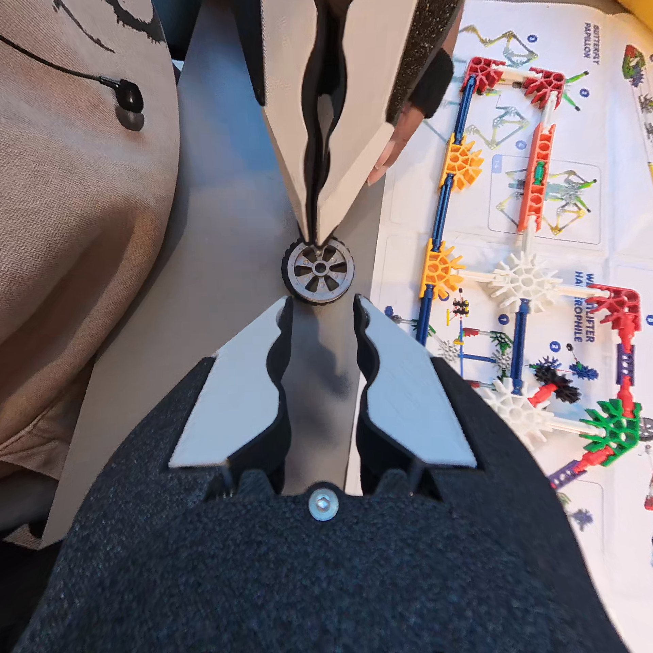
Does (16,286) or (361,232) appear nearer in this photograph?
(16,286)

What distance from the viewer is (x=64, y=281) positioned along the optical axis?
0.139 meters

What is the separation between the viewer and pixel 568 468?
0.142 m

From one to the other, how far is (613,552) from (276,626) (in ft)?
0.688

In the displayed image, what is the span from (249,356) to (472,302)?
5.53 inches

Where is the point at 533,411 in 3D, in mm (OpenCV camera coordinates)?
(111, 45, 147)

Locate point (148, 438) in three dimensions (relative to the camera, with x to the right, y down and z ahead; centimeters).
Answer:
(-4.4, 2.8, 6.7)

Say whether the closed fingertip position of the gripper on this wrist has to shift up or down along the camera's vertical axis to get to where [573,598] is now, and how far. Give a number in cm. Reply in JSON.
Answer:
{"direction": "down", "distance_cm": 5.8}

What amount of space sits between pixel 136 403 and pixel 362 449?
14.7cm

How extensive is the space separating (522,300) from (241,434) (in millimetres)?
167

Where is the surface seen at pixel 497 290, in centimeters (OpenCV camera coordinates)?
(10.5, -2.2, 16.9)

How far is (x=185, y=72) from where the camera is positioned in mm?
192

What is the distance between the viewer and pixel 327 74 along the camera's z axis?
0.130 meters

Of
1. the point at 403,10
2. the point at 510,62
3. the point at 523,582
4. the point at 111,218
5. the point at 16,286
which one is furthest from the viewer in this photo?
the point at 510,62

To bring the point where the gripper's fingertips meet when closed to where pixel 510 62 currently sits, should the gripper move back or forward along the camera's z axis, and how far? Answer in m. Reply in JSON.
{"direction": "forward", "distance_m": 0.040}

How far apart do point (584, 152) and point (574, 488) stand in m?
0.210

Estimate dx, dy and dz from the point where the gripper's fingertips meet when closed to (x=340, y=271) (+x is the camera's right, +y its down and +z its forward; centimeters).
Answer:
(0.9, -1.9, 1.3)

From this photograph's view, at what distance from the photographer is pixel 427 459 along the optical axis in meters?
0.063

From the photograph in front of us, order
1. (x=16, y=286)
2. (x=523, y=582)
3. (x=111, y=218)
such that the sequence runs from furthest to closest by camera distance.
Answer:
(x=111, y=218) > (x=16, y=286) > (x=523, y=582)

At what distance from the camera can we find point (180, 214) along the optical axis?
17.7 cm

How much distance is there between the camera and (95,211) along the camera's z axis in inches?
5.22

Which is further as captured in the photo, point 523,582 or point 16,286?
point 16,286

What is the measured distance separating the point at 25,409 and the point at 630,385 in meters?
0.323

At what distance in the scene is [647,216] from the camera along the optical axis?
0.573ft

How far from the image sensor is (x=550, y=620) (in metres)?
0.039

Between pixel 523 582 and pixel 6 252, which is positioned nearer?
pixel 523 582

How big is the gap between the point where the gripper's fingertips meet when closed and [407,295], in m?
0.053
